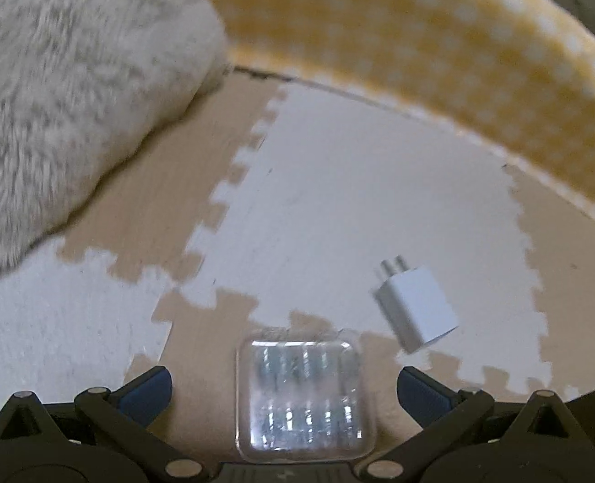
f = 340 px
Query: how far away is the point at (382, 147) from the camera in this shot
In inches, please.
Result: Approximately 12.8 in.
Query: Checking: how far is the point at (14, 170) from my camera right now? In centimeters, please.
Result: Approximately 15.1 cm.
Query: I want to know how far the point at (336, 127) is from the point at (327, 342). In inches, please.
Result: Approximately 8.8 in.
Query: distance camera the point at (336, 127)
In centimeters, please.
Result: Approximately 33.1 cm.
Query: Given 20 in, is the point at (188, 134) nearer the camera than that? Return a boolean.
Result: True
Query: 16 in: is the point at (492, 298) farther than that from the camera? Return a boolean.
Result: False
